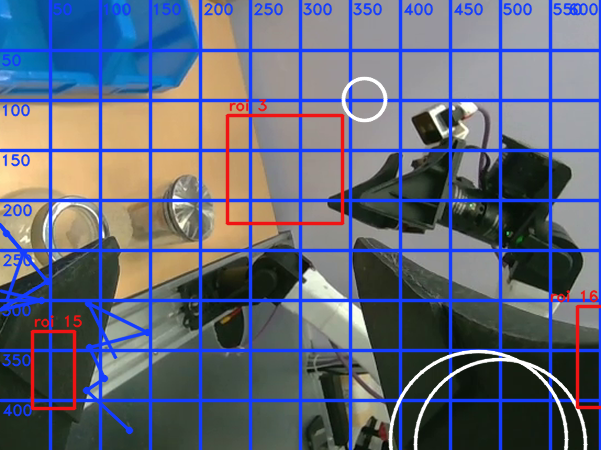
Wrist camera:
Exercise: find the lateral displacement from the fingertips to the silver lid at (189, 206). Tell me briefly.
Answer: Roughly 2.2 inches to the left.
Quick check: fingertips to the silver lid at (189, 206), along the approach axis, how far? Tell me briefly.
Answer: The silver lid at (189, 206): 7.2 inches.
